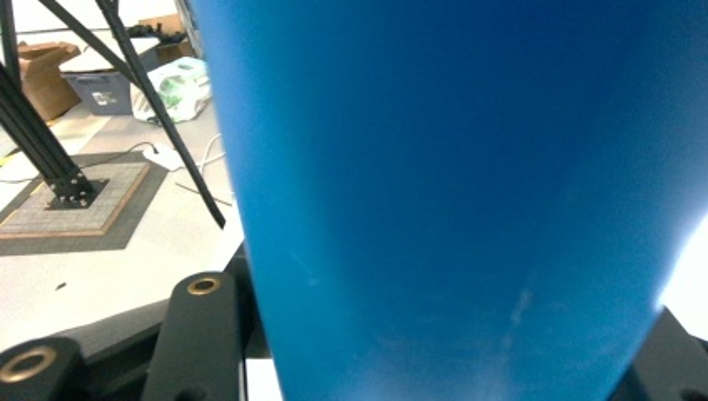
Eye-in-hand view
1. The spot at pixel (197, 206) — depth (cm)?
Approx. 142 centimeters
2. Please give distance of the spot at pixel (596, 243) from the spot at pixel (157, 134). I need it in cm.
Approx. 210 centimeters
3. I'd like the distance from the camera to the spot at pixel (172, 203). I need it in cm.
Approx. 144 centimeters
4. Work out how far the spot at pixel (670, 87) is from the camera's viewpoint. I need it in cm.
Approx. 4 centimeters
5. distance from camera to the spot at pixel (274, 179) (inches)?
Approx. 2 inches
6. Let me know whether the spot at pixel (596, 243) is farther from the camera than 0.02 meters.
Yes
